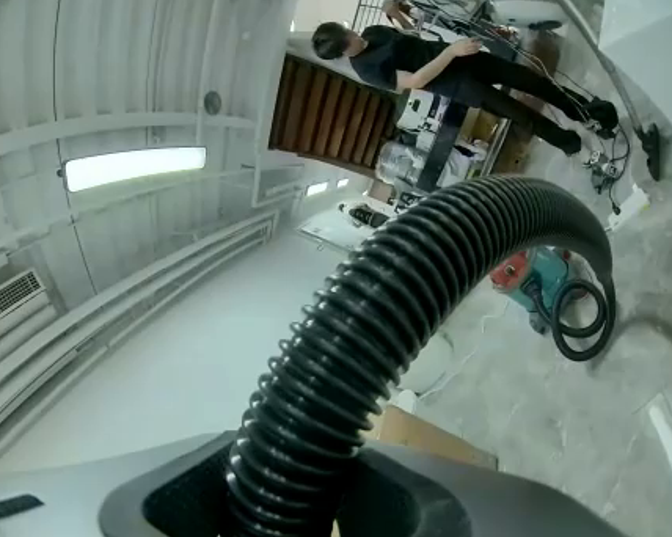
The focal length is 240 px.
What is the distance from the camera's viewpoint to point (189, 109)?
5.779 ft

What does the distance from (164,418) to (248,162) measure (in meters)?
3.04

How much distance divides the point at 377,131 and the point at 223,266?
10.960 feet

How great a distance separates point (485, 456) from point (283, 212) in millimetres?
4151

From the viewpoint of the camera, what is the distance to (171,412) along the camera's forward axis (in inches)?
46.29

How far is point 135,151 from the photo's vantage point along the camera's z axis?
1.16 meters

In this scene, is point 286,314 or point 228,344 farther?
point 286,314

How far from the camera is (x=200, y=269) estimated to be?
2.33 m

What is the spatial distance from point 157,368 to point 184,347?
11.56 inches

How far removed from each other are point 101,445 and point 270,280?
240.1cm

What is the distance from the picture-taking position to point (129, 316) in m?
1.57

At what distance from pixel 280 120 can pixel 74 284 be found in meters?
3.01

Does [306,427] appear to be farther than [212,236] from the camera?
No

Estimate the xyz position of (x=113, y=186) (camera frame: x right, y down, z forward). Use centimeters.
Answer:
(-159.7, -72.0, 130.5)

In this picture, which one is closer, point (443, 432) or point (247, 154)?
point (443, 432)

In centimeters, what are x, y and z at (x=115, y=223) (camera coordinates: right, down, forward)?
(-172.8, -45.8, 143.0)

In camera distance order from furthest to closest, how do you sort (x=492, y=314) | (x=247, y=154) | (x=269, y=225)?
(x=269, y=225) → (x=247, y=154) → (x=492, y=314)

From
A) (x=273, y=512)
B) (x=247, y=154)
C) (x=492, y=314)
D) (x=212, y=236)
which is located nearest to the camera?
(x=273, y=512)

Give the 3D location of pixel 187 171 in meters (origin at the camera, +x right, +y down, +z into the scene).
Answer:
(-1.370, -1.001, 1.995)

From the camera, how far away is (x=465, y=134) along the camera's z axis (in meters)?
2.15

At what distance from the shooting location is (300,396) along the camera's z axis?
66 mm

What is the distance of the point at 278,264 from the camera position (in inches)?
127.69

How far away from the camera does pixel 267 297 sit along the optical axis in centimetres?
256.3
